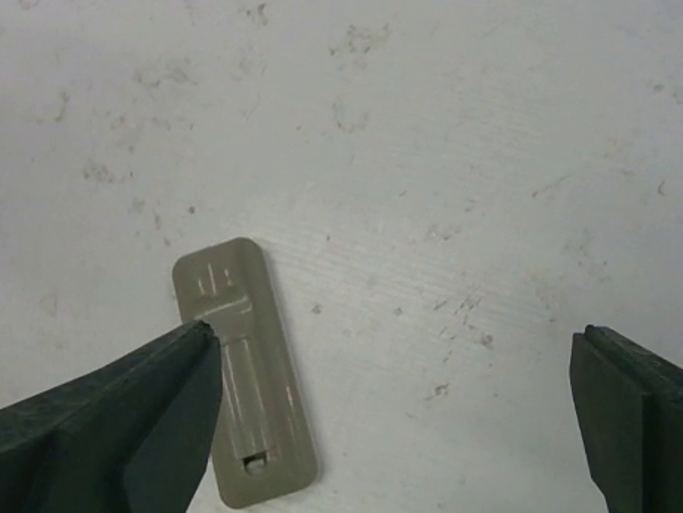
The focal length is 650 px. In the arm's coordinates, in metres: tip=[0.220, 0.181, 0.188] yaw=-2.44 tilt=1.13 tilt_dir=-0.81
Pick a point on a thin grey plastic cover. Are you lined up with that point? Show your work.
Thin grey plastic cover: pixel (262, 445)
Going straight down, the gripper lands at: (446, 381)
Offset right in the image ≈ -0.086 m
Offset up in the image ≈ -0.031 m
Image right, in the arm's axes = (cos(yaw), sin(yaw)) = (cos(-2.44), sin(-2.44)) = (-0.764, -0.645)
Image up, in the arm's axes = (-sin(yaw), cos(yaw)) = (0.645, -0.764)
Move = offset right × image right + offset up × image up = -0.086 × (-0.764, -0.645) + (-0.031) × (0.645, -0.764) = (0.046, 0.079) m
Goal = tip + move = (0.220, 0.181) + (0.046, 0.079) = (0.266, 0.260) m
Length of the move = √(0.046² + 0.079²) = 0.091 m
Lined up (within 0.02 m)? 0.091 ≥ 0.02, so no
